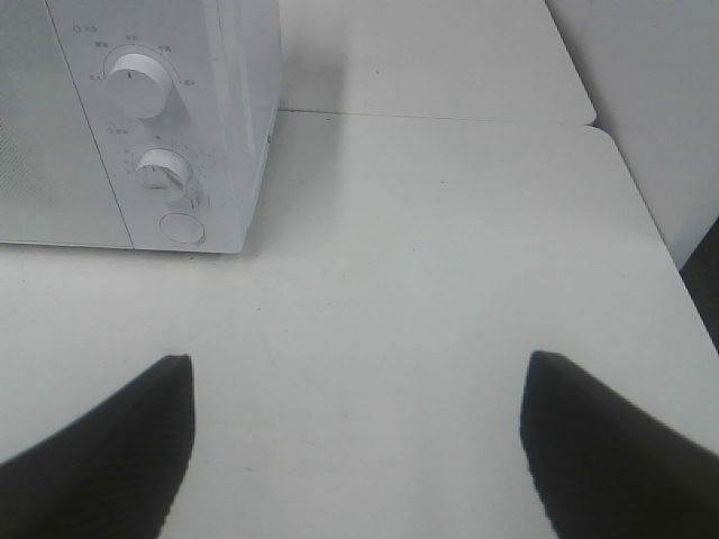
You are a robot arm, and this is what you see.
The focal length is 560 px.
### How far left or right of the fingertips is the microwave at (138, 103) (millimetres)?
134 millimetres left

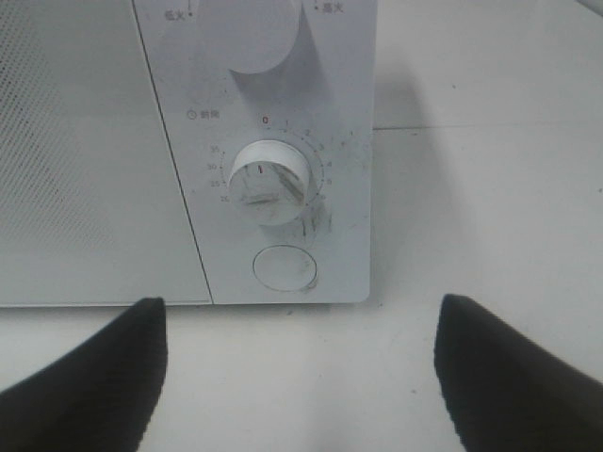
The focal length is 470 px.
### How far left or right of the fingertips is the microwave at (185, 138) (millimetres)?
51 millimetres left

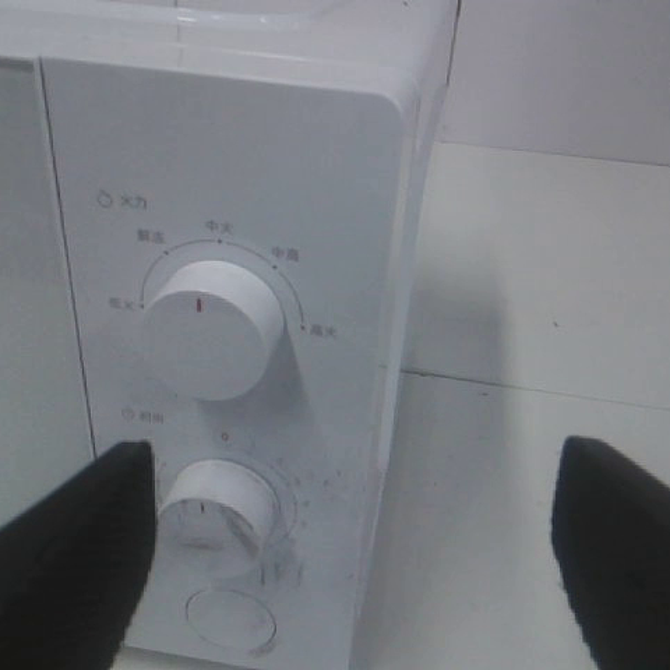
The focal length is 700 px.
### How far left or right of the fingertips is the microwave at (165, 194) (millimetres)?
49 millimetres left

